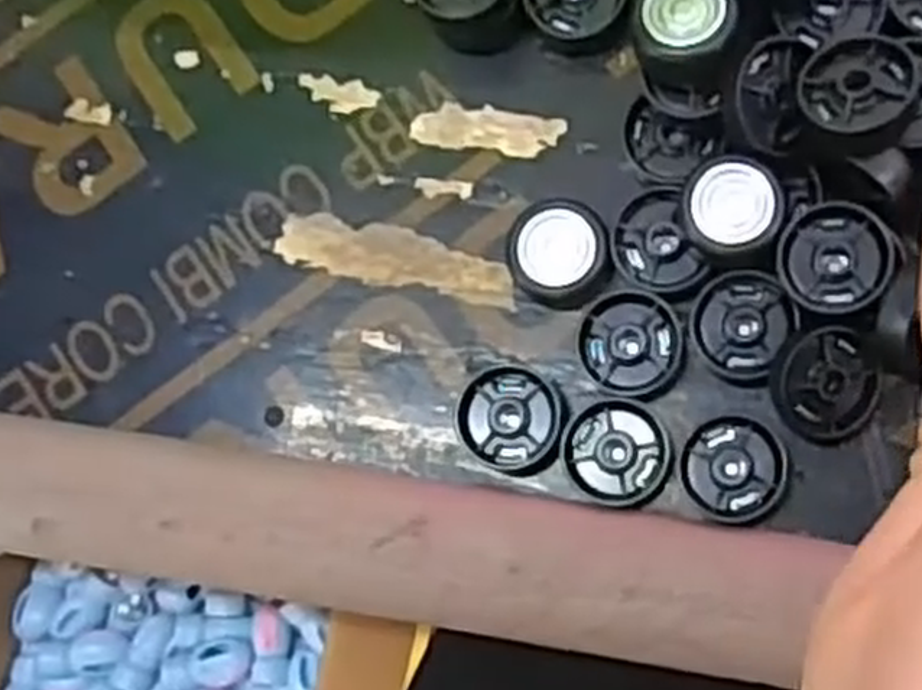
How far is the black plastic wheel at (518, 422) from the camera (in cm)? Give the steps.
Edges: (512, 366), (512, 478)
Real size ~ 2.6 cm
Size in pixels = 478 - 366 = 112 px
Focal length ~ 1140 px
Depth = focal length * real size / size in pixels = 1140 * 2.6 / 112 = 26.5 cm
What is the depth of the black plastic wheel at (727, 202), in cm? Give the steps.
Edges: (732, 156), (732, 261)
Real size ~ 2.3 cm
Size in pixels = 261 - 156 = 105 px
Depth = focal length * real size / size in pixels = 1140 * 2.3 / 105 = 25.0 cm
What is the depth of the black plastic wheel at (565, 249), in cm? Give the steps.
Edges: (559, 201), (559, 309)
Real size ~ 2.5 cm
Size in pixels = 309 - 201 = 108 px
Depth = focal length * real size / size in pixels = 1140 * 2.5 / 108 = 26.4 cm
